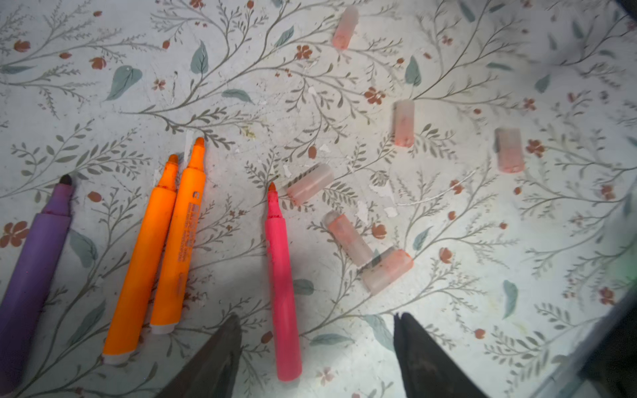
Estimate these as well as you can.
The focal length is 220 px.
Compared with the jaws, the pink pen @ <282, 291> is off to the left.
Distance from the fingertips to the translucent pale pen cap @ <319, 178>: 9.9 centimetres.
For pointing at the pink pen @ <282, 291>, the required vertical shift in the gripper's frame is down.
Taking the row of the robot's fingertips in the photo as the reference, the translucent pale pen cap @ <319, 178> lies above it.
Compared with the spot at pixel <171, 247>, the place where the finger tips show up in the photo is lower.
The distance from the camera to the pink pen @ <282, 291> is 14.6 centimetres.
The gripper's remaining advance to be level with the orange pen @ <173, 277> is 4.4 centimetres.
